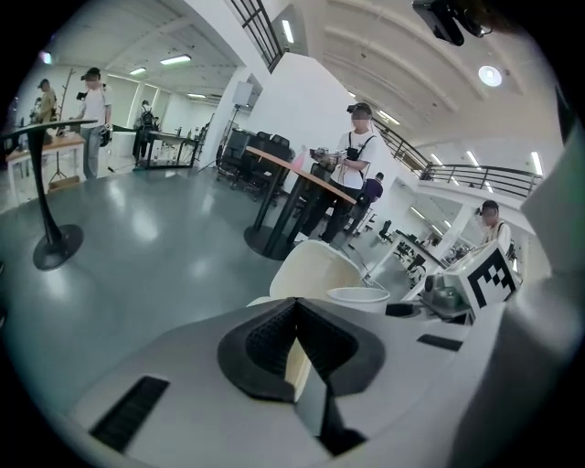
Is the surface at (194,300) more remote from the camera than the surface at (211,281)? no
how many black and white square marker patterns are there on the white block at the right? just one
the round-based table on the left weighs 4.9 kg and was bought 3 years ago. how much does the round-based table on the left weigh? 4.9 kg
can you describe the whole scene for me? it's a fisheye view of a big, bright indoor workspace with a shiny grey-green floor, white walls and a railing up above. several people in caps are standing around at tables, and there are dark office chairs near the middle. a gripper with dark jaws fills the bottom of the view, with a cream-coloured chair-like object and a white round container just past it.
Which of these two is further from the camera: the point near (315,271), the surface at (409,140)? surface at (409,140)
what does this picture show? a wide fisheye shot from a gripper in a large open workspace where people are standing at tables.
